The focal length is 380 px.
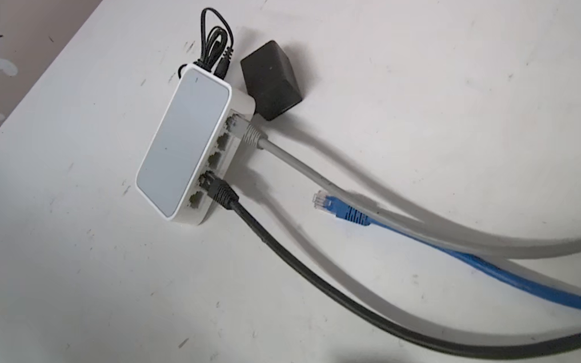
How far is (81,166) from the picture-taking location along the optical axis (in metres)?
0.45

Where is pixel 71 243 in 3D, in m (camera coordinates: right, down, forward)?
(-0.183, 0.052, 0.399)

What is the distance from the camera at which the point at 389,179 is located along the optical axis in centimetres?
24.8

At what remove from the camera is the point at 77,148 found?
46.6 cm

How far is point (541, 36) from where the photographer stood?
228mm

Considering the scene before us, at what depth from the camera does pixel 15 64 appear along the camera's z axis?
632 millimetres

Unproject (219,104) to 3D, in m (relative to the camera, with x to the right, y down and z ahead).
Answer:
(-0.045, -0.051, 0.299)

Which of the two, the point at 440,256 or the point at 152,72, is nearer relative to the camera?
the point at 440,256

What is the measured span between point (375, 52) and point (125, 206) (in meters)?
0.25

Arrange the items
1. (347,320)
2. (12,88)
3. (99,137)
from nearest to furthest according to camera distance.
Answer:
(347,320) → (99,137) → (12,88)

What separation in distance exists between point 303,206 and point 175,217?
0.308 ft

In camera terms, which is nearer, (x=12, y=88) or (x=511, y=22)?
(x=511, y=22)

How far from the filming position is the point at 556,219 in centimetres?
18.0

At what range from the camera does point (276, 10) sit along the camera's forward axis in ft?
1.29

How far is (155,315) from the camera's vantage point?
308 mm

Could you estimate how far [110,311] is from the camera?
33.5cm

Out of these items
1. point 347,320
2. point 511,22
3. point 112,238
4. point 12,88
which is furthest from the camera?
point 12,88

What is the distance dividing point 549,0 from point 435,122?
0.12m

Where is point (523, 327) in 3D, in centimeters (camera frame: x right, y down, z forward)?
(11.6, 6.9, 17.0)

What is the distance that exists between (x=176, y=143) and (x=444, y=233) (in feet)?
0.70

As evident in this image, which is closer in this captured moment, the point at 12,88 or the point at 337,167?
the point at 337,167

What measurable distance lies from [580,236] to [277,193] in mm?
201

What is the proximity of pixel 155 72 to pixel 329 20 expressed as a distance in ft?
0.67
